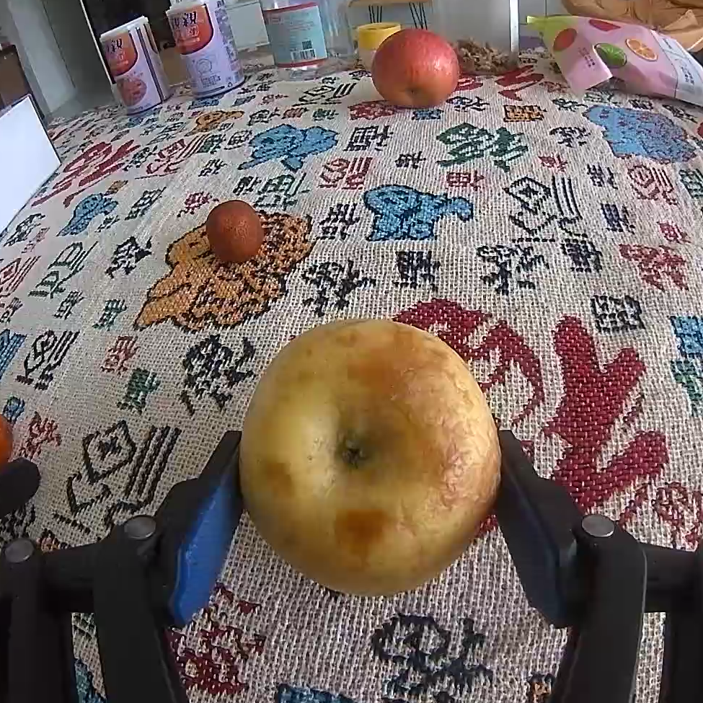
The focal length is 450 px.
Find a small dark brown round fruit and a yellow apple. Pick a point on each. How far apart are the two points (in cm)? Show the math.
Small dark brown round fruit: pixel (233, 223), depth ~ 20.5 cm
Yellow apple: pixel (368, 448), depth ~ 9.1 cm
Offset in the image plane ~ 9.9 cm
Depth offset = 20.5 - 9.1 = 11.4 cm
Straight-line distance = sqrt(offset in the image plane**2 + depth offset**2) = sqrt(9.9**2 + 11.4**2) = 15.1 cm
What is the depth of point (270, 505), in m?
0.090
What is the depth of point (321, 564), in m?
0.086
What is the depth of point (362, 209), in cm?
23.8
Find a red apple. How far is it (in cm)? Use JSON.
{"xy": [417, 64], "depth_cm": 27.9}
